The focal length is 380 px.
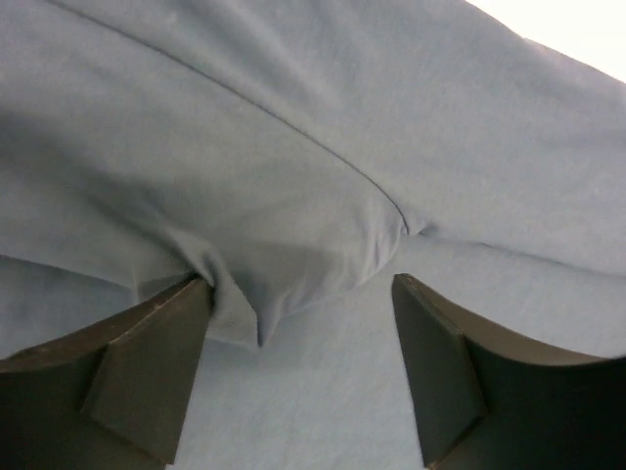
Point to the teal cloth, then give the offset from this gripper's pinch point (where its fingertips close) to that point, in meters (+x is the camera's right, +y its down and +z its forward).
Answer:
(294, 147), offset (-0.004, -0.061, 0.036)

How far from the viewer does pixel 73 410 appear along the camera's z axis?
0.217 ft

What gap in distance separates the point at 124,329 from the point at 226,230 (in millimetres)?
93

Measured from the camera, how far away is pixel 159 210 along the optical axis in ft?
0.553

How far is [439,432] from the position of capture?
0.311 ft

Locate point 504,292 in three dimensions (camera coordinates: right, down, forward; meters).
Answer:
(0.116, 0.033, 0.231)

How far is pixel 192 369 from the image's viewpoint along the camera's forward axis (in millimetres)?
127

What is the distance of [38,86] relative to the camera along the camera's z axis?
15.0 centimetres

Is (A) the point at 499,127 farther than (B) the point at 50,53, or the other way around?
(A) the point at 499,127

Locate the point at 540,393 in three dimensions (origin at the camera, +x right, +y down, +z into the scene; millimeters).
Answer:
(31, 21, 51)

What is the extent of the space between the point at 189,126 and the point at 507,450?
16.4 centimetres

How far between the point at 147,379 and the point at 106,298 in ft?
0.301

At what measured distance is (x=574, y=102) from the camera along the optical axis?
0.226 metres

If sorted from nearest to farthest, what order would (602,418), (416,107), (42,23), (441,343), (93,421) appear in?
(602,418) < (93,421) < (441,343) < (42,23) < (416,107)

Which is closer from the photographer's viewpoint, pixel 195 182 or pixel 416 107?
pixel 195 182

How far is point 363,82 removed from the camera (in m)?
0.193

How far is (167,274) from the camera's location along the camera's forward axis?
0.556ft

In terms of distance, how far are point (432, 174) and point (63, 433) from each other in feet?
0.630
